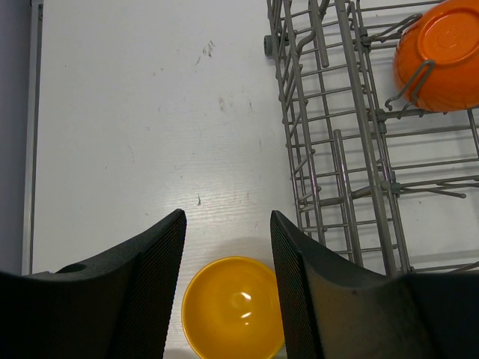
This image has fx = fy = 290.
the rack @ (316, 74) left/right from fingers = 106 mm to the right.
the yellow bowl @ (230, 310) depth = 332 mm.
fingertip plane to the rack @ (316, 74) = 274 mm.
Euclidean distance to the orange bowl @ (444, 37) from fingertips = 282 mm.
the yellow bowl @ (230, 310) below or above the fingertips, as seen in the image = Below.
